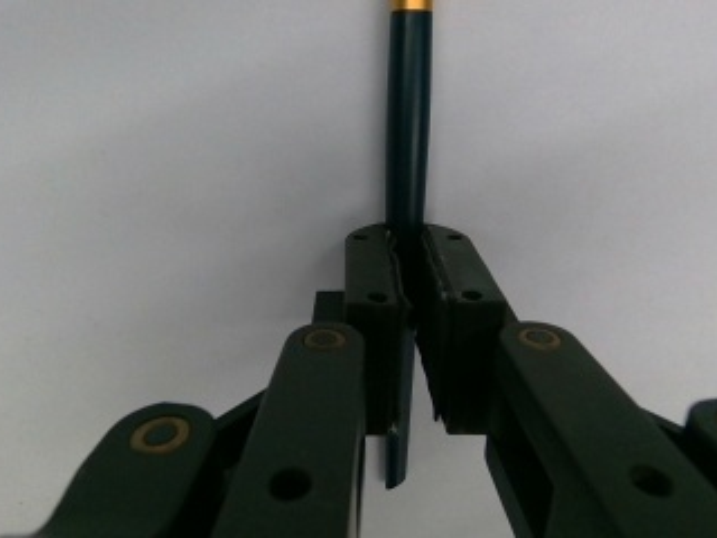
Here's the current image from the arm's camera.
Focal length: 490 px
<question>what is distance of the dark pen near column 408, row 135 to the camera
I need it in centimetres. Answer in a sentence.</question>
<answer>Relative to the camera, the dark pen near column 408, row 135 sits at a depth of 9.1 cm.</answer>
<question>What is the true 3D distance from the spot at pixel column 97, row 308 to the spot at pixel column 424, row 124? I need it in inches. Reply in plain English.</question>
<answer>Straight-line distance, the spot at pixel column 97, row 308 to the spot at pixel column 424, row 124: 3.0 in.</answer>
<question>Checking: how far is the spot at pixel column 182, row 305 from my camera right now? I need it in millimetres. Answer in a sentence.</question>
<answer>In this image, the depth of the spot at pixel column 182, row 305 is roughly 103 mm.</answer>
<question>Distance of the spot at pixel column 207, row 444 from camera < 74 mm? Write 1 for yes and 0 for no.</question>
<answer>1</answer>
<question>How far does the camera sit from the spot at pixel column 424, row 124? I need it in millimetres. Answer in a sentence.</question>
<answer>Seen from the camera, the spot at pixel column 424, row 124 lies at a depth of 91 mm.</answer>
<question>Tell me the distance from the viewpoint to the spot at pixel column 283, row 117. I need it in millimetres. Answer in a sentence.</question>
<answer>The distance from the camera to the spot at pixel column 283, row 117 is 92 mm.</answer>
